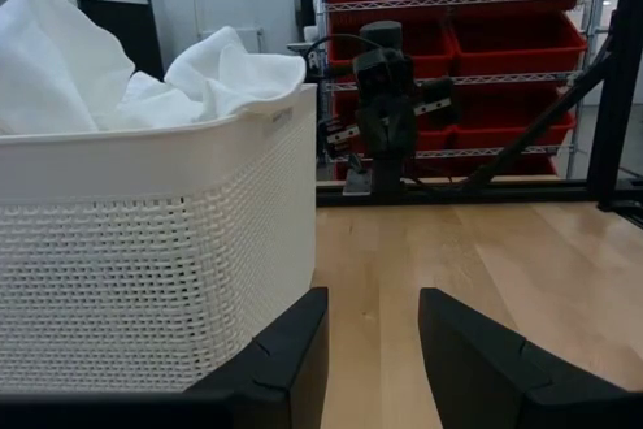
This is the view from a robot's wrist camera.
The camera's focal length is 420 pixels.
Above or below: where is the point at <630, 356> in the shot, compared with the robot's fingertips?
Below.

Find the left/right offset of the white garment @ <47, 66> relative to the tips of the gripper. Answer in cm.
Left by 15.2 centimetres.

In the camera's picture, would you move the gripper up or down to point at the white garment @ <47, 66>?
Up.

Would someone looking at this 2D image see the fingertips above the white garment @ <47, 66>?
No.

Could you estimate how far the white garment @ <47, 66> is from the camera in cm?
20.1 centimetres.

